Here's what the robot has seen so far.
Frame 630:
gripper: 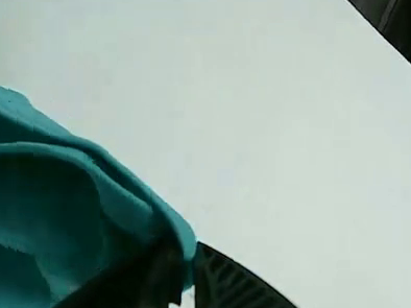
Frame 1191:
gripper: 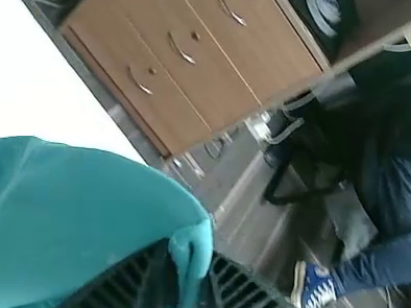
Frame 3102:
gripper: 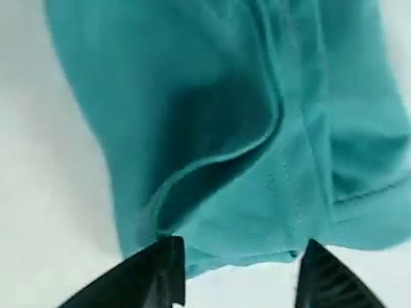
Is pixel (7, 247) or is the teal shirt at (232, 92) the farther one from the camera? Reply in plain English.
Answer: pixel (7, 247)
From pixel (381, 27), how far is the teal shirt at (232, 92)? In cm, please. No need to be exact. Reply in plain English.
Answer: Around 6 centimetres, point to point.
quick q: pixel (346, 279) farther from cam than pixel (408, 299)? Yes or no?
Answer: no
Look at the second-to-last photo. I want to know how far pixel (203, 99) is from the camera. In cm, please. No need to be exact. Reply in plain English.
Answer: Estimated at 137 centimetres.
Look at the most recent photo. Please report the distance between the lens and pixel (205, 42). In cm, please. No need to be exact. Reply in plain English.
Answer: About 17 centimetres.
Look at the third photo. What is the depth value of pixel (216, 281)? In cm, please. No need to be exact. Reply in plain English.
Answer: The camera is 22 centimetres from pixel (216, 281).
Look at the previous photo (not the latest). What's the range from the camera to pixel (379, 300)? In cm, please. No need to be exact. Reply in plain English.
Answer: About 223 centimetres from the camera.
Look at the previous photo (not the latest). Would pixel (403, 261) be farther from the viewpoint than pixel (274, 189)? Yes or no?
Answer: no
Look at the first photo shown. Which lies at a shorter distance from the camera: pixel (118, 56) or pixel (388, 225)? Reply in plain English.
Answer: I'd say pixel (118, 56).
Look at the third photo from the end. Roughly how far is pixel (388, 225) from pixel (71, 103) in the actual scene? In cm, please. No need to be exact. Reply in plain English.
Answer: Approximately 27 centimetres.
